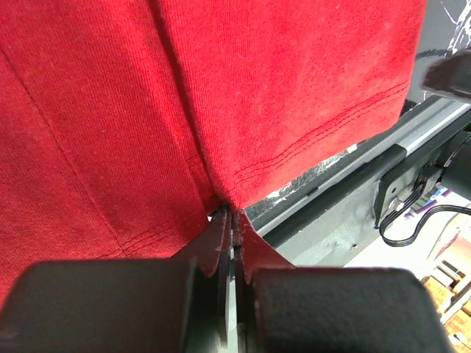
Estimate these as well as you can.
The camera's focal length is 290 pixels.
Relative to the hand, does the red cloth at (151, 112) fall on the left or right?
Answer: left
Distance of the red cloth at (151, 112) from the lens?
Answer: about 3.7 inches
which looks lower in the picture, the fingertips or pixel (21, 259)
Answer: pixel (21, 259)
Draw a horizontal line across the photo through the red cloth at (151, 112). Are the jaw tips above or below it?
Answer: below
